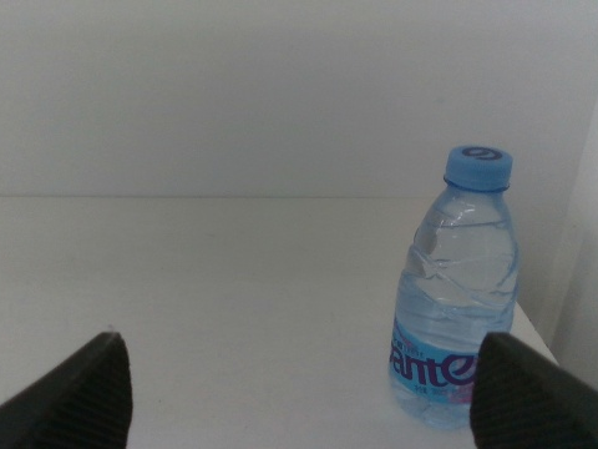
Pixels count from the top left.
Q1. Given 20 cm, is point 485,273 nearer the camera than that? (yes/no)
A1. No.

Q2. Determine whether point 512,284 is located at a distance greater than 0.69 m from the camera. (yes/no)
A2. No.

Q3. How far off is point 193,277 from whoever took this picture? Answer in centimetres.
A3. 48.2 cm.

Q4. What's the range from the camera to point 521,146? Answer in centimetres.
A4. 62.1 cm.

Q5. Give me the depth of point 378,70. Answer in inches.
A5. 22.9 in.

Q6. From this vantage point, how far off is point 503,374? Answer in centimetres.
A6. 10.6 cm.

